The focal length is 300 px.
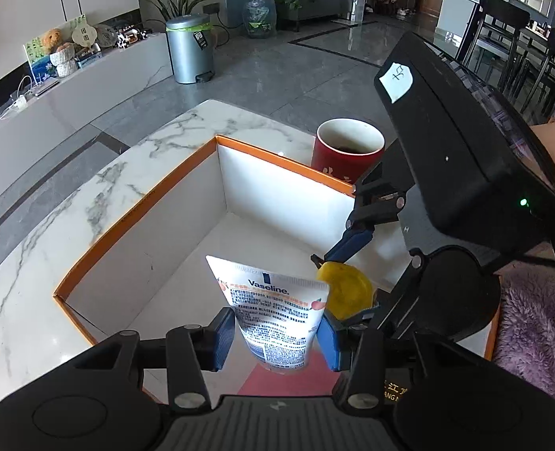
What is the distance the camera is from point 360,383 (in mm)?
63

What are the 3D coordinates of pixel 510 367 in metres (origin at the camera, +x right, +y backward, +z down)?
(0.153, -0.132, 0.089)

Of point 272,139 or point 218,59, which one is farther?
point 218,59

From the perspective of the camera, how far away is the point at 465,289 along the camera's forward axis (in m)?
0.111

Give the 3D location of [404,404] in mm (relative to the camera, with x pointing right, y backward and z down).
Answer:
(28, -52, 39)

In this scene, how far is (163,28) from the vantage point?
1389 millimetres

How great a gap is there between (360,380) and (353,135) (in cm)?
31.6

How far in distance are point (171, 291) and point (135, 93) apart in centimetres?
154.9

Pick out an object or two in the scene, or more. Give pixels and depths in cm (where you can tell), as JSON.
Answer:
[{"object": "tabletop", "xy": [39, 257], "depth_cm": 31.0}, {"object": "orange box", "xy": [134, 217], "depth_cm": 22.0}, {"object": "Vaseline tube", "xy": [275, 316]}]

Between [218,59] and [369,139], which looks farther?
[218,59]

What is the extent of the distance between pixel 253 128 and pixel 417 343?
0.448 m

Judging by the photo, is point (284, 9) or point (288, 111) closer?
point (288, 111)

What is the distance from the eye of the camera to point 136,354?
7.6 cm

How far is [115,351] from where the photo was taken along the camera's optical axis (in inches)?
3.01

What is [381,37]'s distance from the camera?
2.304m

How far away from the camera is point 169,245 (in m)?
0.276

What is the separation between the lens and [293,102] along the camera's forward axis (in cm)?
133.1

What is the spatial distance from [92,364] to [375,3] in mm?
4472
